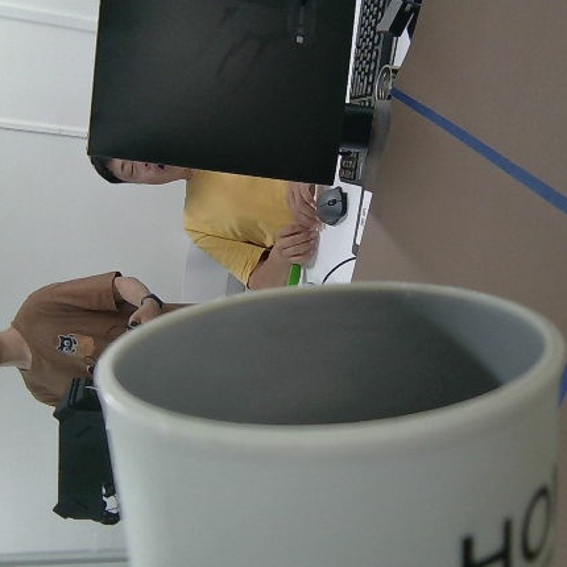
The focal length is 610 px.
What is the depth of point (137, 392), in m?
0.127
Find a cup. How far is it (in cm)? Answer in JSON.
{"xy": [355, 429], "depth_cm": 8.1}
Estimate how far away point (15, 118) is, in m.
2.454
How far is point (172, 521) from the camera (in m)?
0.089
